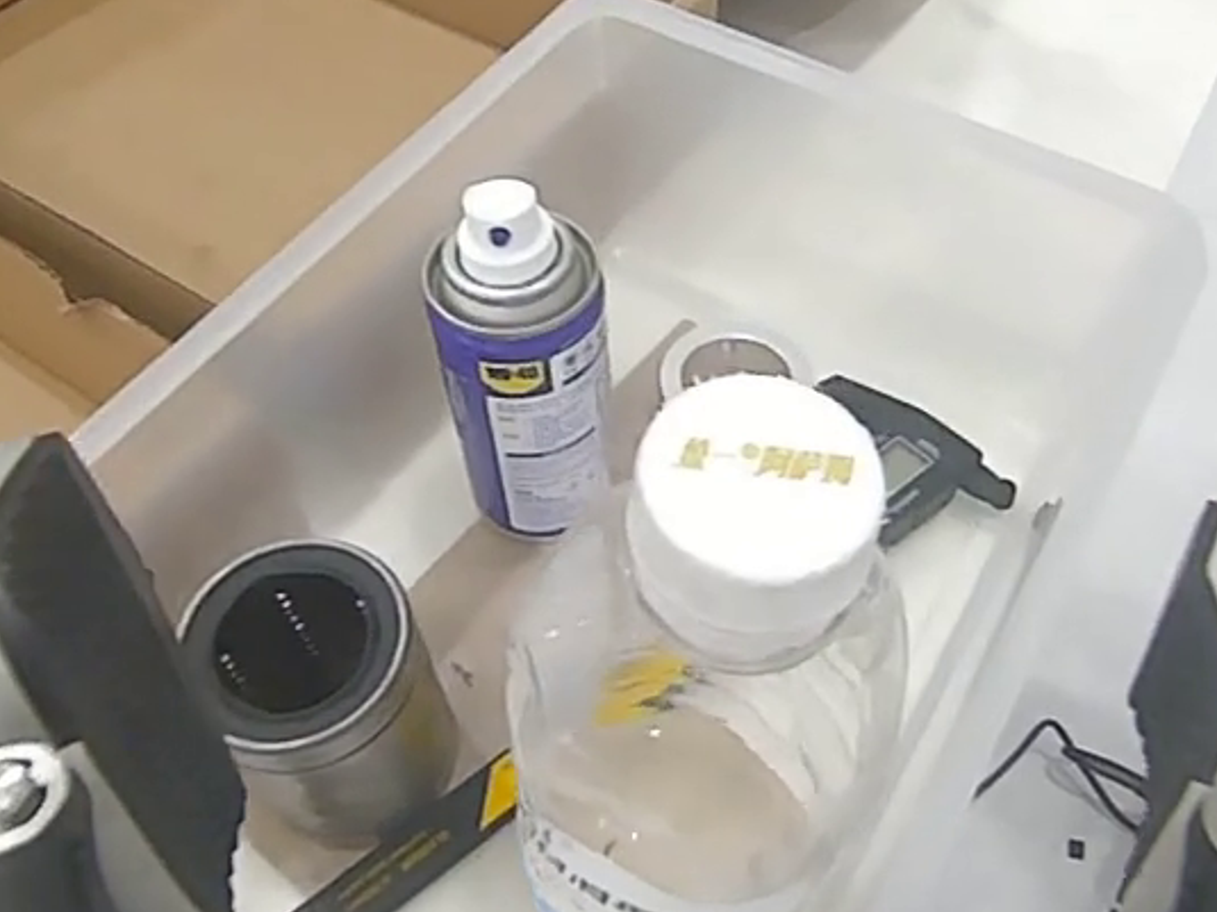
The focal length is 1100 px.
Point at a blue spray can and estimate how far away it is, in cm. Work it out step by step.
Position in the image: (512, 360)
Edge pixels: (441, 378), (606, 336)
Size in the image = √((606 − 441)² + (378 − 336)²) = 170 px
Physical size ≈ 4.3 cm
Depth = focal length × physical size / size in the image = 1100 × 4.3 / 170 = 27.8 cm
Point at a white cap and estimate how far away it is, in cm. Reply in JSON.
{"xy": [760, 515], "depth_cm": 13.9}
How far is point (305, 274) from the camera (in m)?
0.267
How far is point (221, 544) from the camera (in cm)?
27.8
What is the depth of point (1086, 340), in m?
0.331
